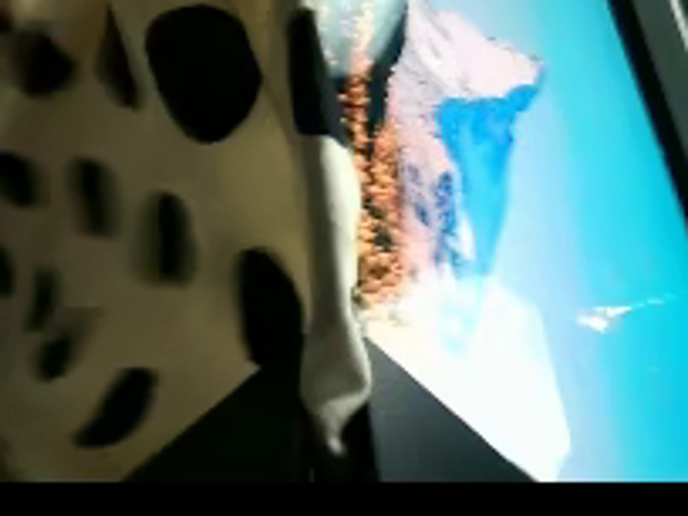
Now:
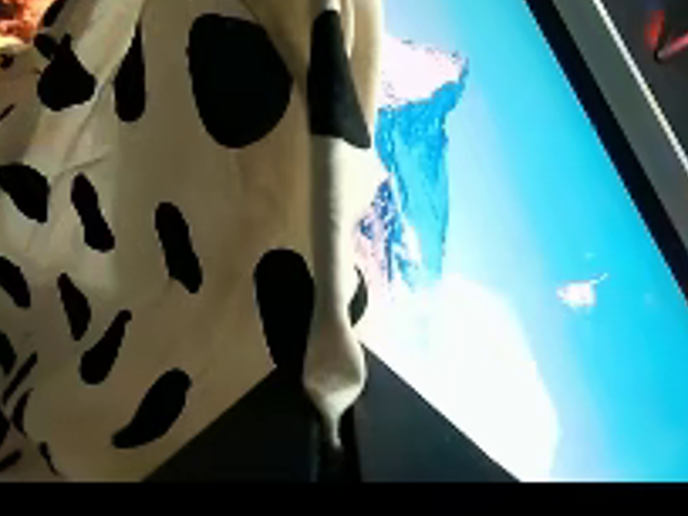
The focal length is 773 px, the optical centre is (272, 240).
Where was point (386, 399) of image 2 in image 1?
on the gripper
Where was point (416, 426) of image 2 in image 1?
on the gripper
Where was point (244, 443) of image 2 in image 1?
on the gripper
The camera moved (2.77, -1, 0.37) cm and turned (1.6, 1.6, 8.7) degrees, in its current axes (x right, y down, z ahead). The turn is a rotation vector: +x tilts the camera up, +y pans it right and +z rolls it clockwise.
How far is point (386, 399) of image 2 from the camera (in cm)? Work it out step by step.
Same point in image 1: it moves with the camera, so can't triangulate
Depth by eye: about 13.0 cm
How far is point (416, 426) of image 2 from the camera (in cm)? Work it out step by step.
Same point in image 1: it moves with the camera, so can't triangulate
Depth by eye: about 12.0 cm
